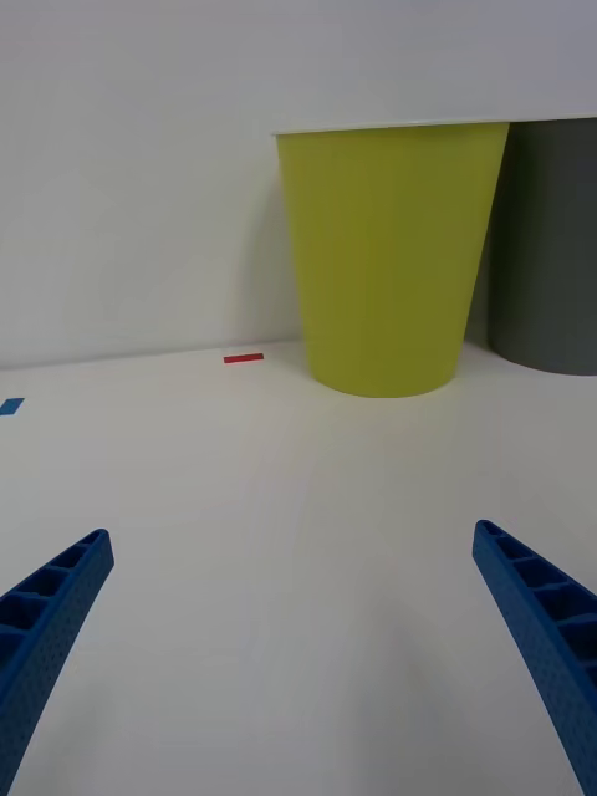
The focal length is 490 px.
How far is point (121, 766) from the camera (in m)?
0.193
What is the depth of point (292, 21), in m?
0.456
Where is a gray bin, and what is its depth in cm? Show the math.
Location: (544, 225)
Edge pixels: (542, 122), (542, 370)
Size in pixels = 370 - 122 = 248 px
Real size: about 22.8 cm
Distance from the camera = focal length * real size / size in pixels = 490 * 22.8 / 248 = 45.0 cm
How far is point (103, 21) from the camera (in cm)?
44.0
